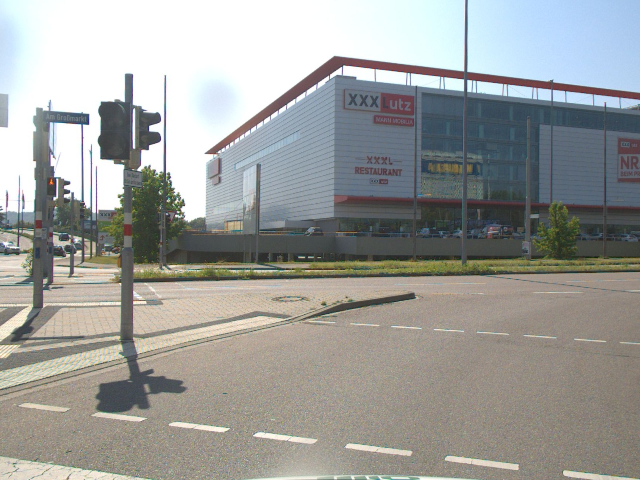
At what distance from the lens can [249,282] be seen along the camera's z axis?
1919cm

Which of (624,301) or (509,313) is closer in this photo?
(509,313)

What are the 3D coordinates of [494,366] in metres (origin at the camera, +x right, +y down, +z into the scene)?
(2.04, 1.41, 7.51)

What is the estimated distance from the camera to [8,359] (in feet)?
24.7

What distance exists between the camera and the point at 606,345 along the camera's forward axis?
362 inches

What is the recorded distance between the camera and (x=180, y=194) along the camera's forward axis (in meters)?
55.9

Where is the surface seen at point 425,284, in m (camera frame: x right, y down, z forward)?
(3.04, 1.23, 18.60)

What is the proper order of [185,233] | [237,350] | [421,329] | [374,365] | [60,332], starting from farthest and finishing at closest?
[185,233]
[421,329]
[60,332]
[237,350]
[374,365]

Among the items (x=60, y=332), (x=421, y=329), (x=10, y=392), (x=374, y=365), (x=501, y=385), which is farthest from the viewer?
(x=421, y=329)

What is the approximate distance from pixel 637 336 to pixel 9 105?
385 inches

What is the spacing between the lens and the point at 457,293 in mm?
15448

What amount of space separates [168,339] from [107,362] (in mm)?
1502

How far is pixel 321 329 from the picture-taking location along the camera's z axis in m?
10.0

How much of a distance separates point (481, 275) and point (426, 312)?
11351 mm

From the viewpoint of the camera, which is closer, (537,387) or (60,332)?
(537,387)

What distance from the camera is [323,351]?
8338 mm

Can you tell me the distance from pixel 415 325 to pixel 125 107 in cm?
545

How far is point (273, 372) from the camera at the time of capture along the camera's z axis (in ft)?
23.2

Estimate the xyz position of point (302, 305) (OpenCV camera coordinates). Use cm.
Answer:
(-33, 118, 1223)

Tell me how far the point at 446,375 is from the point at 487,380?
460 mm

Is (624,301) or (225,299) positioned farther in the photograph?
(624,301)

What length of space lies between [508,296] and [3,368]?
11056 mm

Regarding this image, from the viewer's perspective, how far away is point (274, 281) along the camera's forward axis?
20008 millimetres
